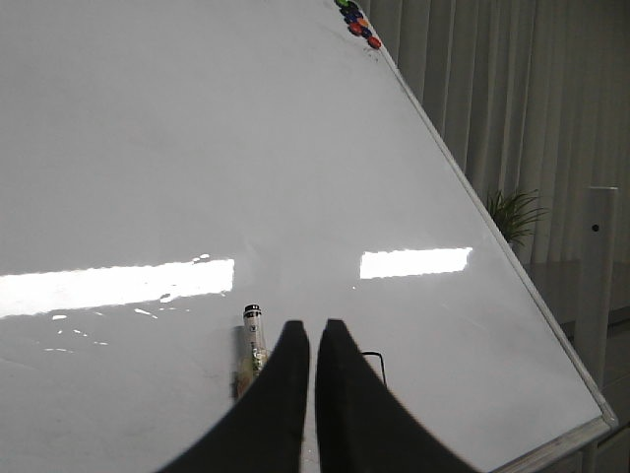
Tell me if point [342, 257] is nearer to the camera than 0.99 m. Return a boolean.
True
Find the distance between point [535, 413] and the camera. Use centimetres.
About 54.3 cm.
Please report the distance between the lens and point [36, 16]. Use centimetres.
About 48.7 cm.
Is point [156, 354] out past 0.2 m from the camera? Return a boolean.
True
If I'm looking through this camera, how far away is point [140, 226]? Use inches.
About 16.5 in.
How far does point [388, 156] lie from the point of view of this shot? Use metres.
About 0.695 m.
